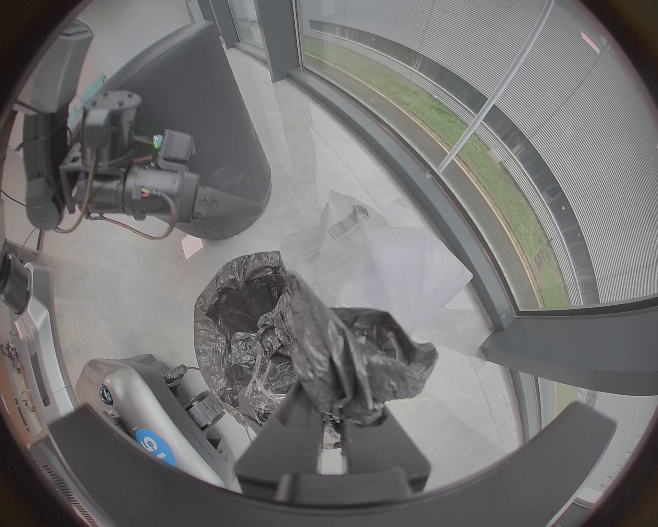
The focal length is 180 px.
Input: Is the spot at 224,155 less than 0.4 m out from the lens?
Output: yes
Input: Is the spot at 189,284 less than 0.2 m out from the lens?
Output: no
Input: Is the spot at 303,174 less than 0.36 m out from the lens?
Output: no
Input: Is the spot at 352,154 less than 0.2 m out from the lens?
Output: no
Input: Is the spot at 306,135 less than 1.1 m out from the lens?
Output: yes
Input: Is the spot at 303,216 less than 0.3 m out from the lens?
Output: no
